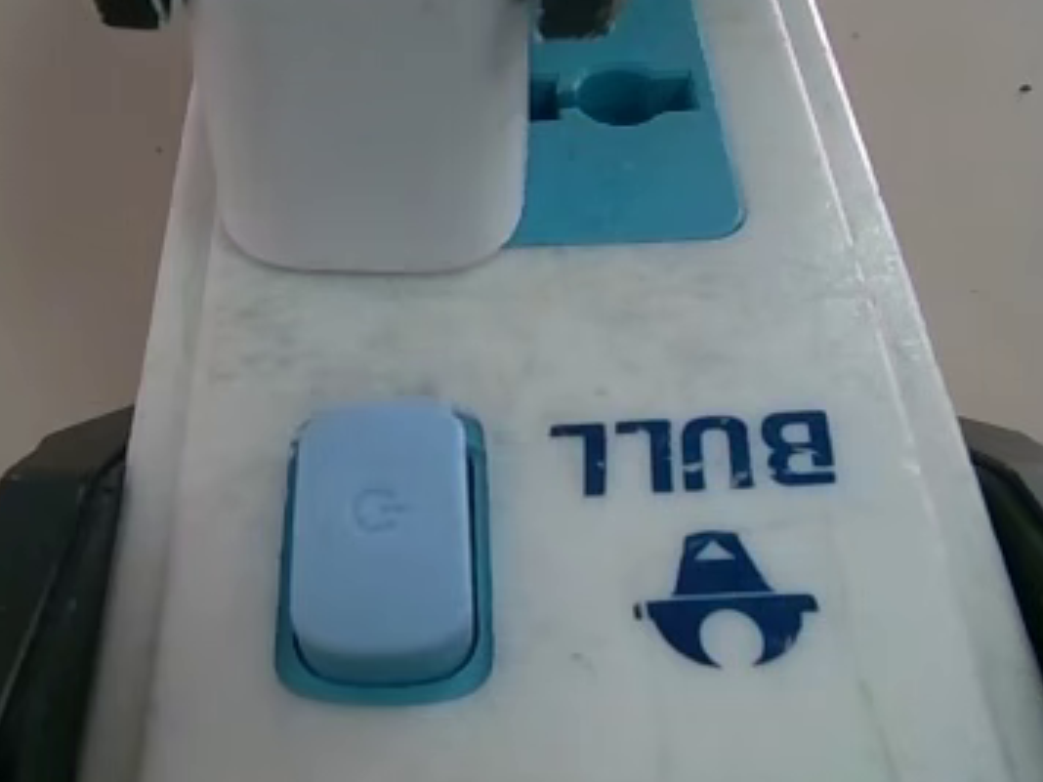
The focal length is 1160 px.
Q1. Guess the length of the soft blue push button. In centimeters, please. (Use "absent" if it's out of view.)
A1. 2.0 centimeters.

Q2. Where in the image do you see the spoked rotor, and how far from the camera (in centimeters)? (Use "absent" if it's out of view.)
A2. absent

